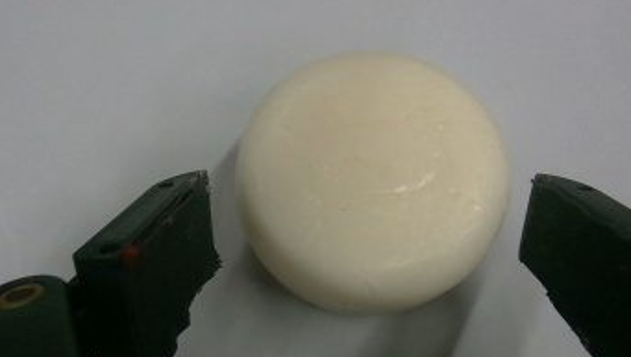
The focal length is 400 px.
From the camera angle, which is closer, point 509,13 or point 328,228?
point 328,228

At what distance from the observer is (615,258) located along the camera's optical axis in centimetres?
6.7

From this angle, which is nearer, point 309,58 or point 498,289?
point 498,289

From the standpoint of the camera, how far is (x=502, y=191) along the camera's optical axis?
0.309 ft

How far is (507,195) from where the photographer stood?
0.314ft

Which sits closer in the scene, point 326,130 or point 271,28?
point 326,130

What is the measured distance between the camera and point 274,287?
114 mm

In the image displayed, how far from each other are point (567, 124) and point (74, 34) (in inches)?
6.88

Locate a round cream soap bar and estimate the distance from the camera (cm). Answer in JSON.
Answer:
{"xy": [374, 182], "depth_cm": 9.1}

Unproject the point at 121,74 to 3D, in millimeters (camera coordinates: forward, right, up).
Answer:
(138, -65, 35)

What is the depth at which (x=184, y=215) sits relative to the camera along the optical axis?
0.266 ft

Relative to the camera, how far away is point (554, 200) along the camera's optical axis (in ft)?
0.269

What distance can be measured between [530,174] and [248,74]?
0.100m

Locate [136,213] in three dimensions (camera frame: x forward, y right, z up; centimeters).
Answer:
(7.7, -3.4, -0.7)

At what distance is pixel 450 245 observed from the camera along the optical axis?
8.8 cm

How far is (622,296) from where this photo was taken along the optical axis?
6.5cm

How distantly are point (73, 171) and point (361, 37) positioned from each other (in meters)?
0.106

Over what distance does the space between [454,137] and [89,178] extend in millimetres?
106
